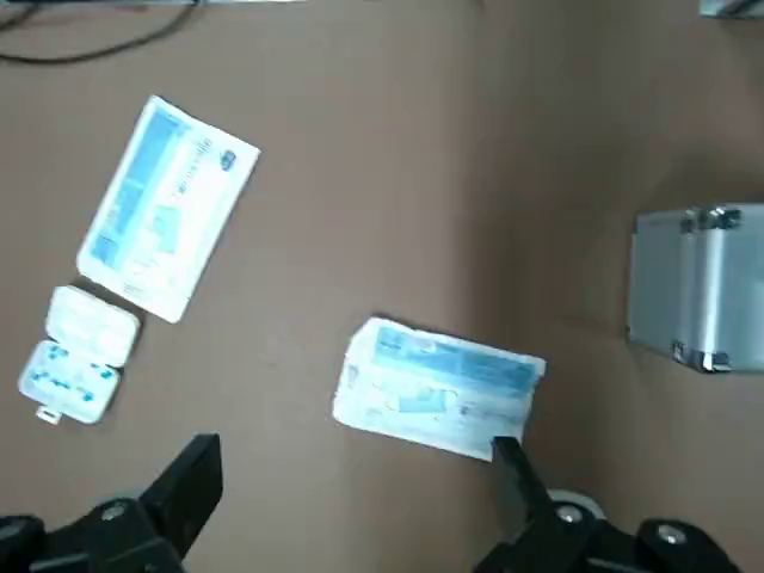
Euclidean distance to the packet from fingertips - 0.434 m.
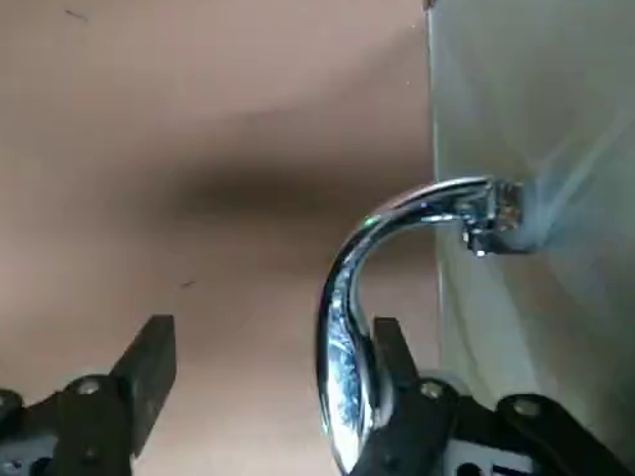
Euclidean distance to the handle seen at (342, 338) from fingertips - 0.033 m.
